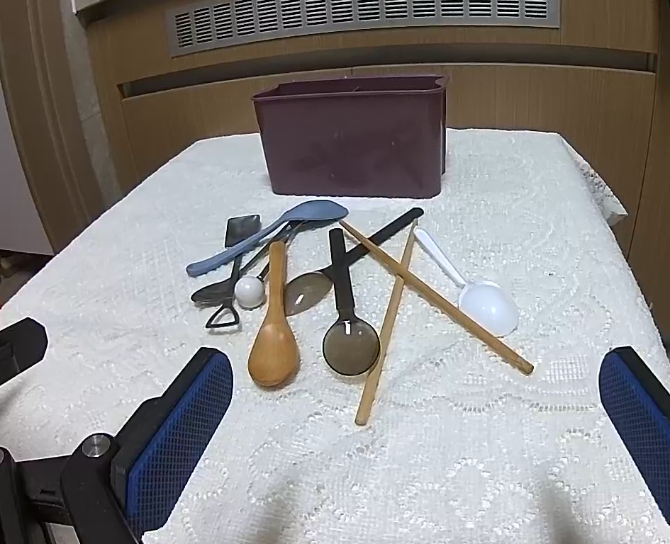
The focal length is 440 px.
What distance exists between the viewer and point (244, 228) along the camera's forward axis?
0.388 m

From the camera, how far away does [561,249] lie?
11.87 inches

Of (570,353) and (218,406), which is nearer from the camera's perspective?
(218,406)

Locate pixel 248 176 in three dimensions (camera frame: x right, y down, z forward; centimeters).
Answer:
(-10.6, -11.2, 50.8)

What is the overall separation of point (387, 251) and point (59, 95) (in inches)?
25.47

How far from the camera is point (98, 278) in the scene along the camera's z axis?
0.363 metres

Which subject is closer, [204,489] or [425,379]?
[204,489]

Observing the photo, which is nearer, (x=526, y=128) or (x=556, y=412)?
(x=556, y=412)

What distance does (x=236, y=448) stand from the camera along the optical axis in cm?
20.4

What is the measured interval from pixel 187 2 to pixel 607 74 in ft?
2.084

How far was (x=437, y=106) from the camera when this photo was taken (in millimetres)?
354

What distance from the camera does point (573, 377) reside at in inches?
8.04

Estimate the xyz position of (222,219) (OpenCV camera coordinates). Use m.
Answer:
(-0.113, -0.050, 0.425)

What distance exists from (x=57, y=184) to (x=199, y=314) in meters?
0.582

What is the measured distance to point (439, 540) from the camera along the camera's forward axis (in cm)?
15.2

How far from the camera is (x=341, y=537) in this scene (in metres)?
0.161

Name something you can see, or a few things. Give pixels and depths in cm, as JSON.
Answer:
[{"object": "bin", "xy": [351, 149], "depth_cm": 39.5}, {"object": "tablecloth", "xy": [418, 484], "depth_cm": 17.5}]

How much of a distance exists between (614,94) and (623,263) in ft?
1.146
